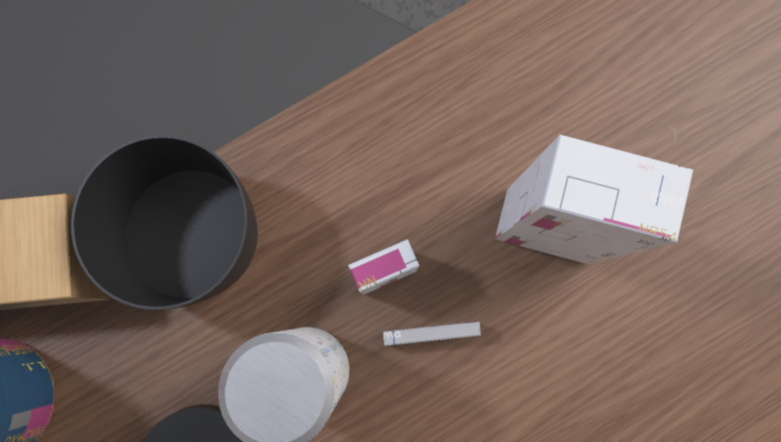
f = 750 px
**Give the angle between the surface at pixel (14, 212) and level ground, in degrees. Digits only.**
0

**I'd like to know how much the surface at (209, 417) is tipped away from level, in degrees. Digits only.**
0

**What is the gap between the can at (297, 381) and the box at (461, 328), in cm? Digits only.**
2.4

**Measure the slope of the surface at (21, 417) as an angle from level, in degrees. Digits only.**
90

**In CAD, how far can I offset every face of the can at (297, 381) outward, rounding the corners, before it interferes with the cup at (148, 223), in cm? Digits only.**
3.8

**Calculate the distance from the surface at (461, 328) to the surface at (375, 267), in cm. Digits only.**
7.4

